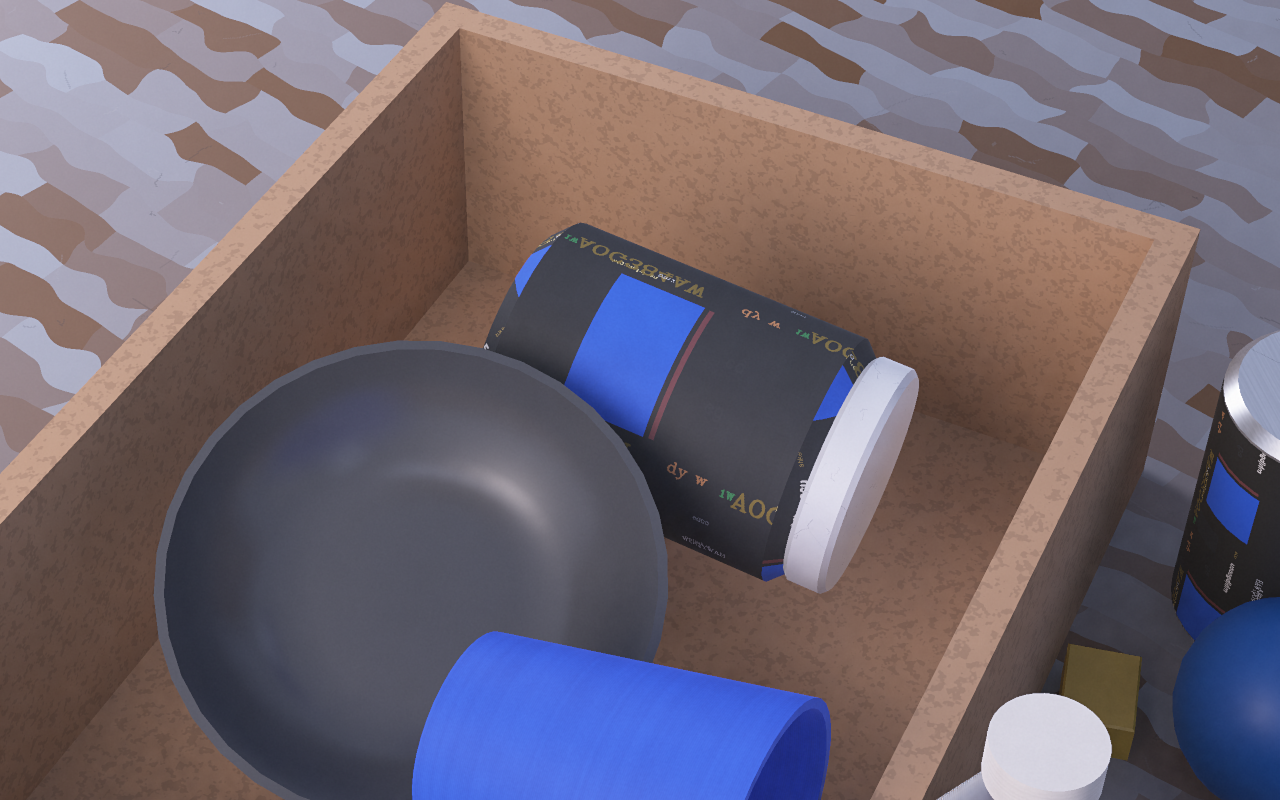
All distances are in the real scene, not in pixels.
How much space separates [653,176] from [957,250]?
0.123 metres

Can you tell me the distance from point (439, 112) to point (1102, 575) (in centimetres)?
30.5

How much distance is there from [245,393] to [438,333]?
0.433 feet

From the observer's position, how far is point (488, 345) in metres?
0.776

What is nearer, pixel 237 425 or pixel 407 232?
pixel 237 425

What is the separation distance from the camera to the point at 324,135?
869mm

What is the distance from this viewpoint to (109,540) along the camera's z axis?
0.795 m

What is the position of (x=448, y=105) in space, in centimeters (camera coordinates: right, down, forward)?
(-7.4, -11.4, 93.1)

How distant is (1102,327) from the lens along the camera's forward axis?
2.858ft

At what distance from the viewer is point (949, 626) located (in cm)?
86.1

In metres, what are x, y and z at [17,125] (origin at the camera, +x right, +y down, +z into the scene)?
(-0.275, -0.121, 1.063)

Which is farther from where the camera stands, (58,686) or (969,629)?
(58,686)

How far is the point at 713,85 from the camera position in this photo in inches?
35.22

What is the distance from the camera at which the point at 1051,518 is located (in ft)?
2.425

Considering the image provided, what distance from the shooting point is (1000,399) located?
91.6 cm

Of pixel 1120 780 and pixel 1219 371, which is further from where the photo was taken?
pixel 1219 371

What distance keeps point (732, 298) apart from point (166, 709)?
24.2cm

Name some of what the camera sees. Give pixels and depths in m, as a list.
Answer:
- jar [717,400]: 0.755 m
